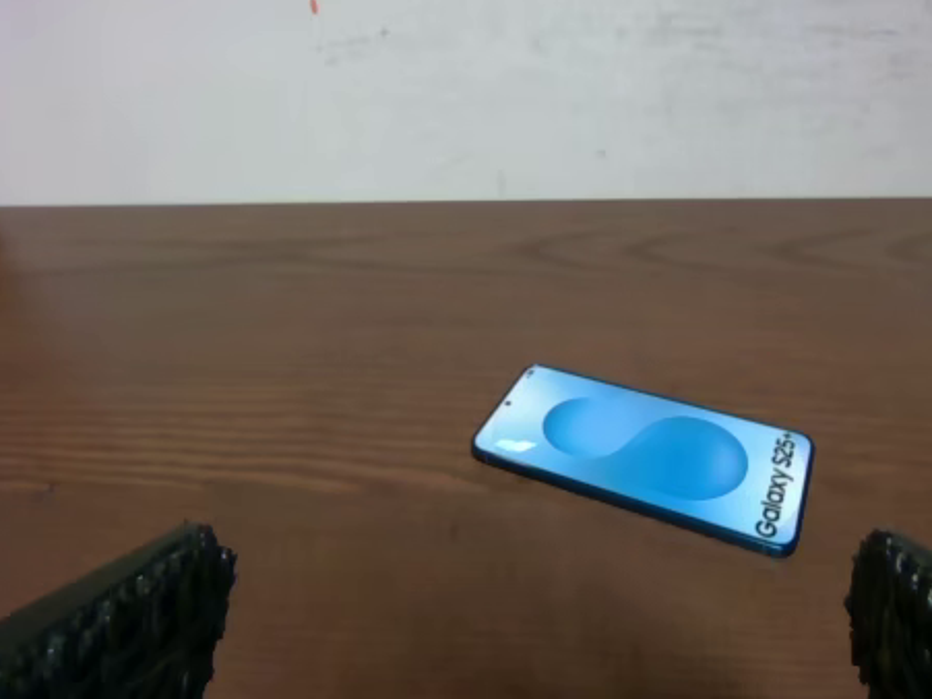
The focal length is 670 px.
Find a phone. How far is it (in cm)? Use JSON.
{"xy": [707, 470], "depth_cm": 31.6}
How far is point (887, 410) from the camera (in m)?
0.35
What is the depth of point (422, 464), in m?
0.33
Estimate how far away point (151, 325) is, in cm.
44.4
